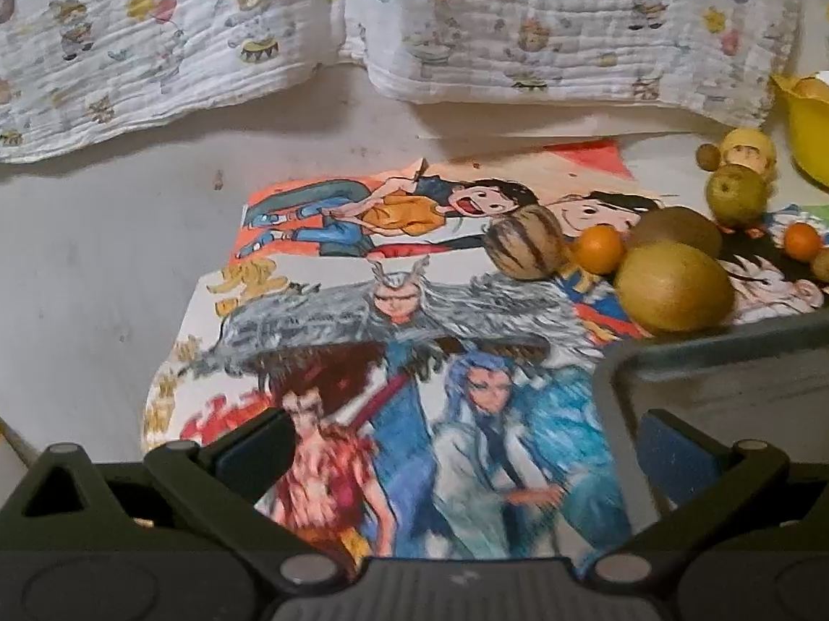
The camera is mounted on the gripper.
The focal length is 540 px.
Which of the small brown fruit at 676,223 or the striped round fruit at 523,243 does not have the other one to its right, from the camera's view?
=> the small brown fruit
If the aim is to nudge the small brown fruit at 676,223 so it ends up further from the striped round fruit at 523,243, should the gripper contact the small brown fruit at 676,223 on its left or right side from the camera's perspective?
=> left
